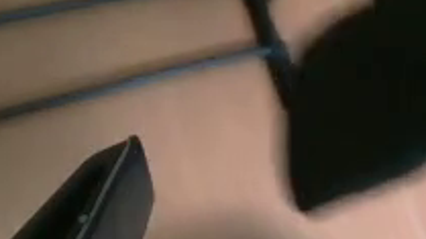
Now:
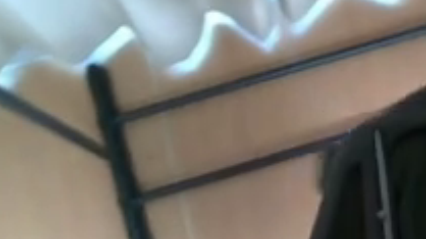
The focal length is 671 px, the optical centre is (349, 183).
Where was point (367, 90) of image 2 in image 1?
[133, 41]
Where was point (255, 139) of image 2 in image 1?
[0, 88]
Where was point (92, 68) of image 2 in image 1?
out of view
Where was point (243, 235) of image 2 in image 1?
out of view
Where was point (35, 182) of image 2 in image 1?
out of view
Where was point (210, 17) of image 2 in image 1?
out of view
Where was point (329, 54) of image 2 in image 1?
out of view
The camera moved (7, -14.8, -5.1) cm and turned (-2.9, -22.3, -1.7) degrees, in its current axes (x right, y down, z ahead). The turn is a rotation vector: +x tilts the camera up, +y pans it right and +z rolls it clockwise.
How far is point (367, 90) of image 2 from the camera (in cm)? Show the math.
Same point in image 1: (133, 41)
Lens distortion: small
With the camera's turn undone = (133, 41) rotated by (2.9, 22.3, 1.7) degrees = (405, 10)
Disparity in y = 10 - 90 = -80 px
Pixels from centre = 10 - 183 = -173 px
Depth = (focal length * move down - pixels from centre * move ahead) / disparity = (671 * (-14.8) - (-173) * (-5.1)) / (-80) = (-9930.8 - 882.3) / (-80) = -10813.1 / (-80) = 135.2 cm
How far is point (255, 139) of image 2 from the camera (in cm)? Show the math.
Same point in image 1: (0, 88)
Lens distortion: small
With the camera's turn undone = (0, 88) rotated by (2.9, 22.3, 1.7) degrees = (290, 59)
Disparity in y = 59 - 139 = -80 px
Pixels from centre = 59 - 183 = -124 px
Depth = (focal length * move down - pixels from centre * move ahead) / disparity = (671 * (-14.8) - (-124) * (-5.1)) / (-80) = (-9930.8 - 632.4) / (-80) = -10563.2 / (-80) = 132.0 cm
